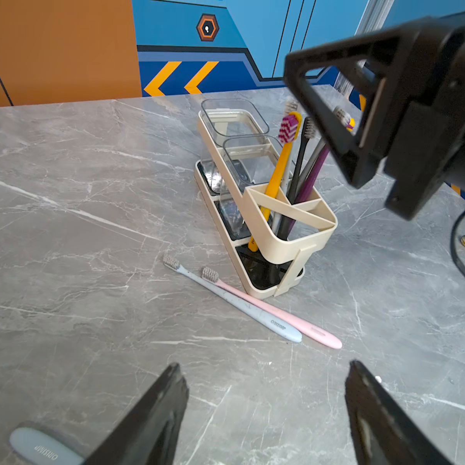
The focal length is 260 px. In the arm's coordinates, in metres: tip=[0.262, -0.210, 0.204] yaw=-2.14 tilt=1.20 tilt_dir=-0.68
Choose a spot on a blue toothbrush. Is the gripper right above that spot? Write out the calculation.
Blue toothbrush: pixel (237, 302)
Spot straight below the gripper: (212, 430)
Gap right in the picture ≈ 0.013 m
Gap up in the picture ≈ 0.114 m
Picture right, in the arm's axes = (cos(yaw), sin(yaw)) = (cos(-2.14), sin(-2.14)) = (-0.539, -0.842)
Picture up, in the arm's axes = (-sin(yaw), cos(yaw)) = (0.842, -0.539)
Move = gap right · picture right + gap up · picture up = 0.013 · (-0.539, -0.842) + 0.114 · (0.842, -0.539) = (0.089, -0.072) m
Target = tip + move = (0.262, -0.210) + (0.089, -0.072) = (0.351, -0.282) m
Distance to move = √(0.089² + (-0.072)²) = 0.114 m
Lined up (within 0.02 m)? 0.114 ≥ 0.02, so no
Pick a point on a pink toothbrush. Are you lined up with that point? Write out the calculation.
Pink toothbrush: pixel (300, 324)
Spot straight below the gripper: (212, 430)
Gap right in the picture ≈ 0.088 m
Gap up in the picture ≈ 0.096 m
Picture right, in the arm's axes = (cos(yaw), sin(yaw)) = (cos(-2.14), sin(-2.14)) = (-0.539, -0.842)
Picture up, in the arm's axes = (-sin(yaw), cos(yaw)) = (0.842, -0.539)
Move = gap right · picture right + gap up · picture up = 0.088 · (-0.539, -0.842) + 0.096 · (0.842, -0.539) = (0.033, -0.126) m
Target = tip + move = (0.262, -0.210) + (0.033, -0.126) = (0.295, -0.336) m
Distance to move = √(0.033² + (-0.126)²) = 0.130 m
Lined up (within 0.02 m)? 0.130 ≥ 0.02, so no
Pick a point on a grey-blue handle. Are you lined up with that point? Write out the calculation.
Grey-blue handle: pixel (40, 447)
Spot straight below the gripper: (212, 430)
Gap right in the picture ≈ -0.132 m
Gap up in the picture ≈ -0.013 m
Picture right, in the arm's axes = (cos(yaw), sin(yaw)) = (cos(-2.14), sin(-2.14)) = (-0.539, -0.842)
Picture up, in the arm's axes = (-sin(yaw), cos(yaw)) = (0.842, -0.539)
Move = gap right · picture right + gap up · picture up = -0.132 · (-0.539, -0.842) + (-0.013) · (0.842, -0.539) = (0.060, 0.118) m
Target = tip + move = (0.262, -0.210) + (0.060, 0.118) = (0.322, -0.092) m
Distance to move = √(0.060² + 0.118²) = 0.132 m
Lined up (within 0.02 m)? 0.132 ≥ 0.02, so no
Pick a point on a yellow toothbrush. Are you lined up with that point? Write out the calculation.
Yellow toothbrush: pixel (277, 169)
Spot straight below the gripper: (212, 430)
Gap right in the picture ≈ 0.024 m
Gap up in the picture ≈ 0.184 m
Picture right, in the arm's axes = (cos(yaw), sin(yaw)) = (cos(-2.14), sin(-2.14)) = (-0.539, -0.842)
Picture up, in the arm's axes = (-sin(yaw), cos(yaw)) = (0.842, -0.539)
Move = gap right · picture right + gap up · picture up = 0.024 · (-0.539, -0.842) + 0.184 · (0.842, -0.539) = (0.142, -0.119) m
Target = tip + move = (0.262, -0.210) + (0.142, -0.119) = (0.404, -0.329) m
Distance to move = √(0.142² + (-0.119)²) = 0.185 m
Lined up (within 0.02 m)? 0.185 ≥ 0.02, so no
